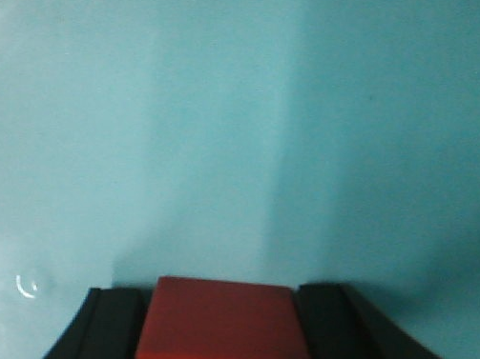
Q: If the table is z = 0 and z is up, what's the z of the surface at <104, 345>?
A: Its height is 3.1 cm.
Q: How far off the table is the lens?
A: The camera is at 11.5 cm.
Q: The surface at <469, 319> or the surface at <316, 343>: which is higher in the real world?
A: It's the surface at <316, 343>.
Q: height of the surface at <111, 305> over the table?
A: Its height is 1.6 cm.
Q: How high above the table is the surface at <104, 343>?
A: Its height is 3.0 cm.
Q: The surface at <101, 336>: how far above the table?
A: Its height is 2.8 cm.
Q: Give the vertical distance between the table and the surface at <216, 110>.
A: Its height is 0.0 cm.
